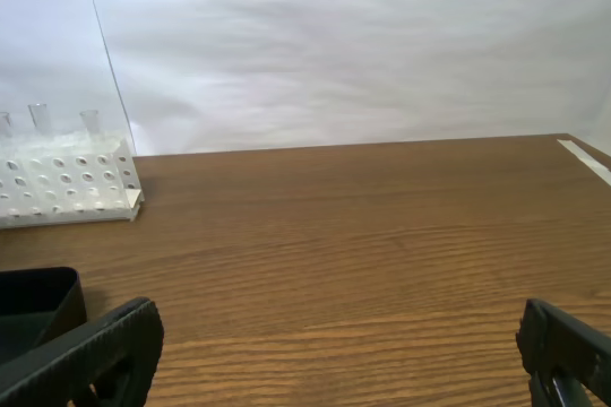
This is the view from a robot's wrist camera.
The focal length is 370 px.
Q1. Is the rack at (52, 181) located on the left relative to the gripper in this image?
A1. Yes

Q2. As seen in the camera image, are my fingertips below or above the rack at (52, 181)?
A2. Below

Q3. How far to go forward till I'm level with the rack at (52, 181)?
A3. Roughly 260 millimeters

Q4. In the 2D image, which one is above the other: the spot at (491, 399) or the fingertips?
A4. The fingertips

